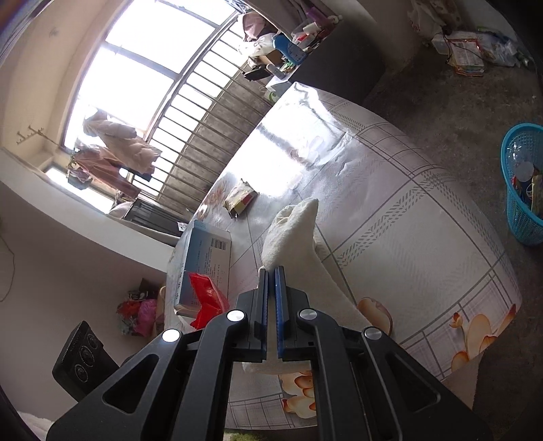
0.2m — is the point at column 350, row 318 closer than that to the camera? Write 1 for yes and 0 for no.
1
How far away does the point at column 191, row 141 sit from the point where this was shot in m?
2.176m
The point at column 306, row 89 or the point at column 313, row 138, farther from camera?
the point at column 306, row 89
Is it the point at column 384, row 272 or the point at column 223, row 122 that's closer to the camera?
the point at column 384, row 272
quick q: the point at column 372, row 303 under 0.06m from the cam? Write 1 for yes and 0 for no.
0
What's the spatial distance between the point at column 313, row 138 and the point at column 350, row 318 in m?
0.246m
